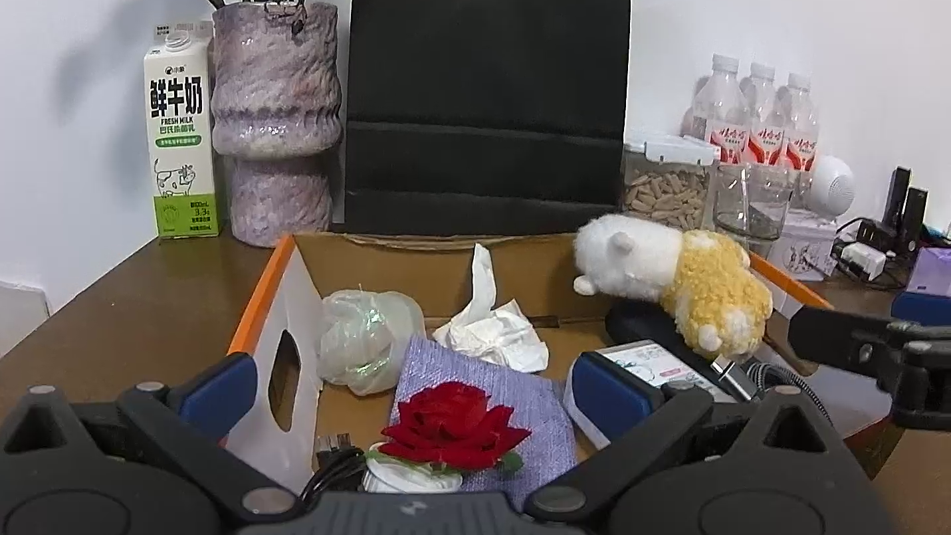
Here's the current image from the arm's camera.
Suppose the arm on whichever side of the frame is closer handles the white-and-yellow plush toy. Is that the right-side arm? yes
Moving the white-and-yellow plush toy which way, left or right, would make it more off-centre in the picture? right
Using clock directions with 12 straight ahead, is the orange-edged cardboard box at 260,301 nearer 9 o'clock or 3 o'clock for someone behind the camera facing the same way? 9 o'clock
